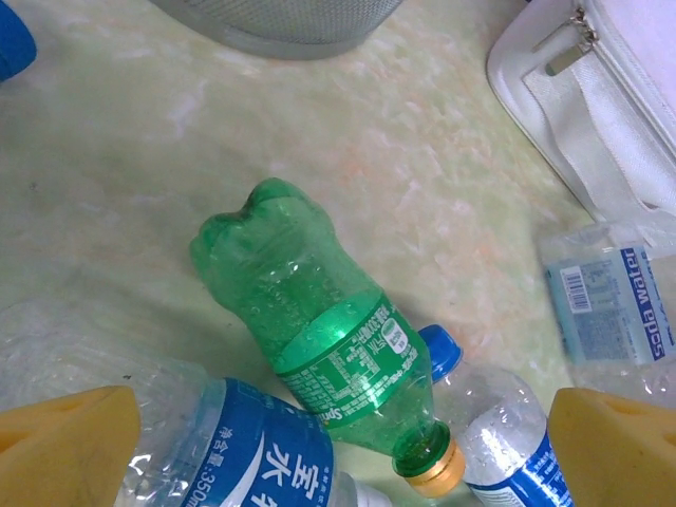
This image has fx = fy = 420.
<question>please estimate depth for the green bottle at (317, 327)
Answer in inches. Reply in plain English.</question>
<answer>In this image, the depth of the green bottle at (317, 327) is roughly 6.4 inches.</answer>
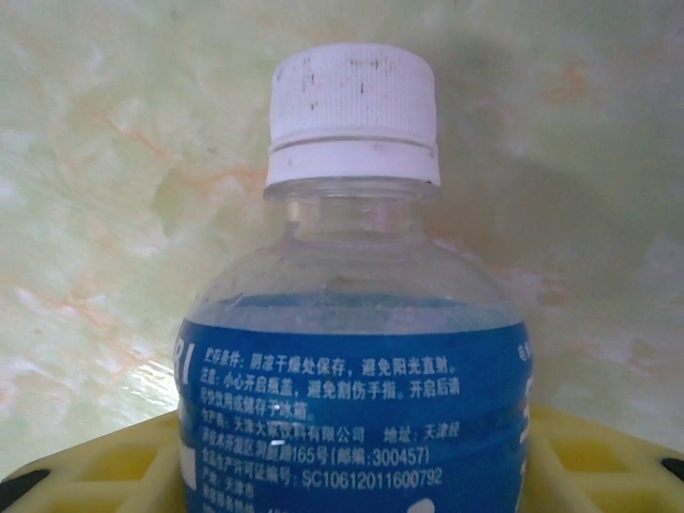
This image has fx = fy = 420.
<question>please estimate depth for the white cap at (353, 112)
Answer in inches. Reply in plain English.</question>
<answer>In this image, the depth of the white cap at (353, 112) is roughly 3.1 inches.</answer>
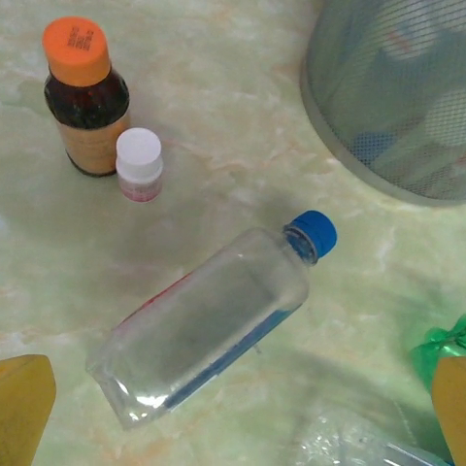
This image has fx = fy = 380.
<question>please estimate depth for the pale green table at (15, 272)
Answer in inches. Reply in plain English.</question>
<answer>In this image, the depth of the pale green table at (15, 272) is roughly 9.0 inches.</answer>
